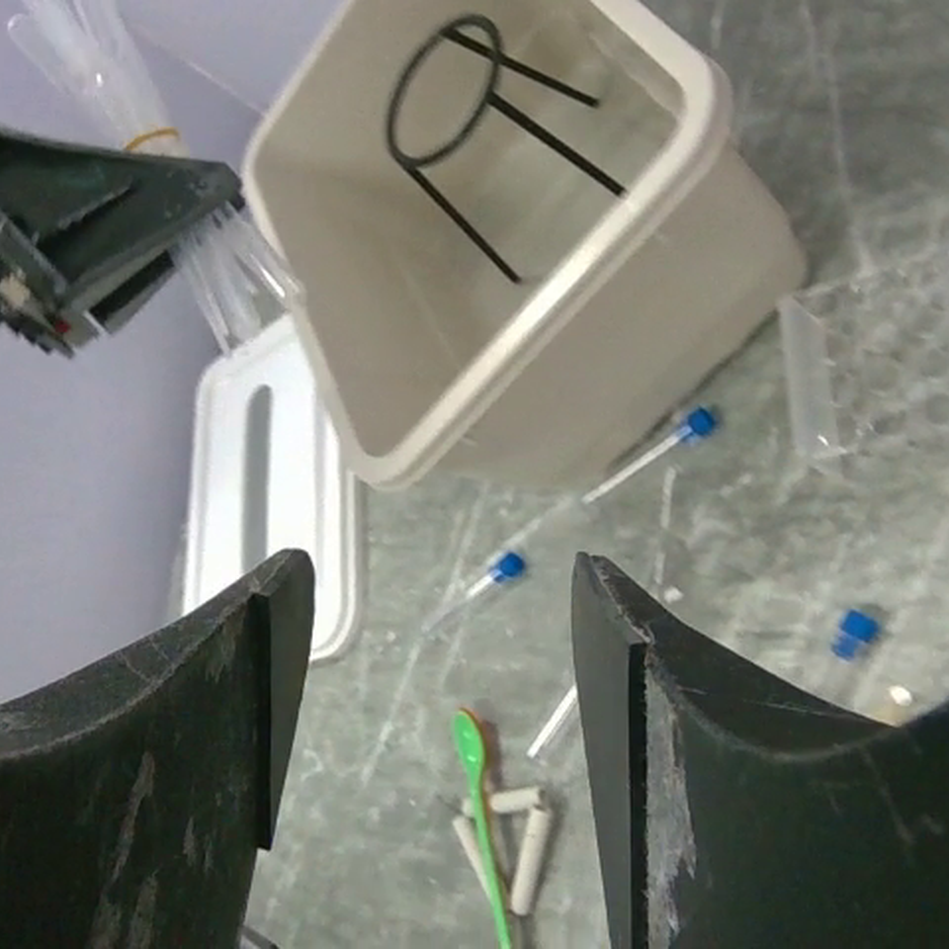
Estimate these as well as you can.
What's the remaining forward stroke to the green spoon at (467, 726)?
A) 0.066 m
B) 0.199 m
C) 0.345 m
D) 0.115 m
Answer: D
